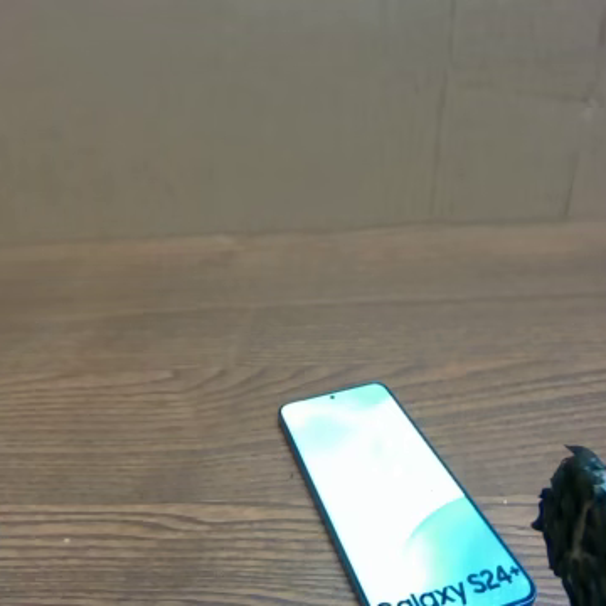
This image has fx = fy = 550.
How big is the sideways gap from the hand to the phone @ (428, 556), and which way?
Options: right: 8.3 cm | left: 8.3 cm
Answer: right: 8.3 cm
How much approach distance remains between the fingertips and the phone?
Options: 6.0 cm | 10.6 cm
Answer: 10.6 cm
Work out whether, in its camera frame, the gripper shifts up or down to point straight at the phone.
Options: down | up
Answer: down
